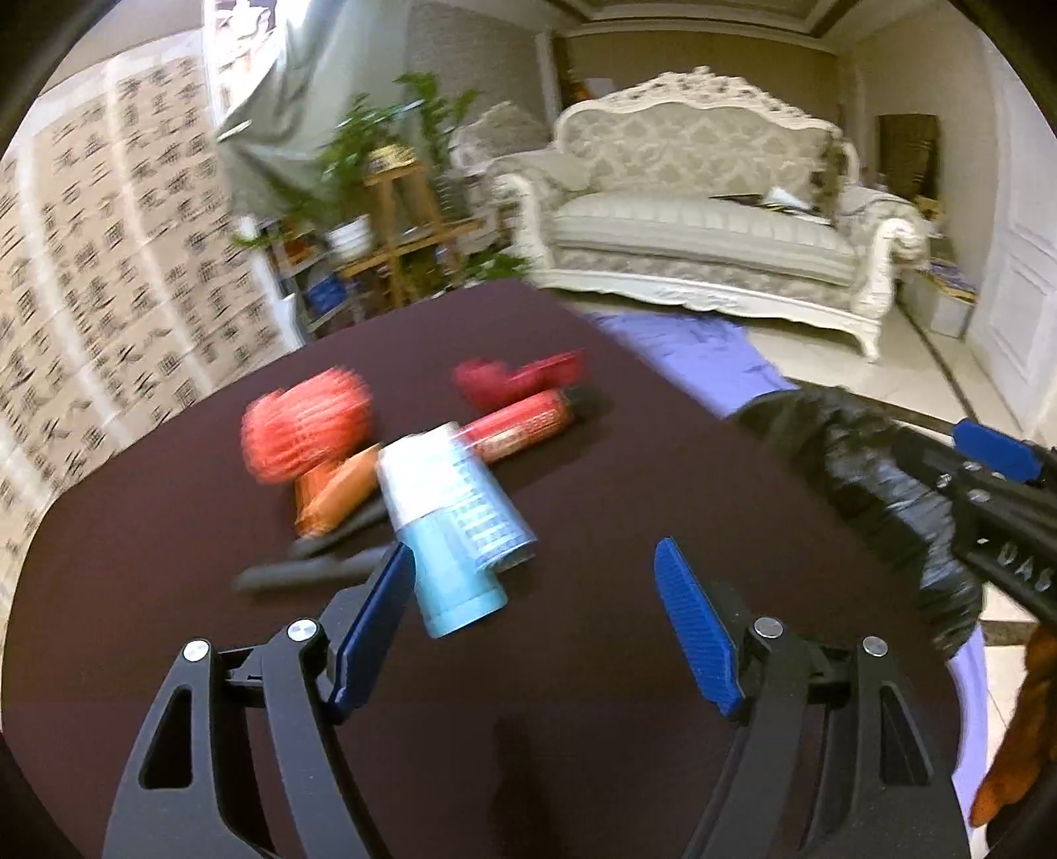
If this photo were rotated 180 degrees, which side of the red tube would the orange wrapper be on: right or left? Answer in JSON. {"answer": "right"}
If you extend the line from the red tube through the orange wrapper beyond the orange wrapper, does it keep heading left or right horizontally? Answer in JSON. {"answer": "left"}
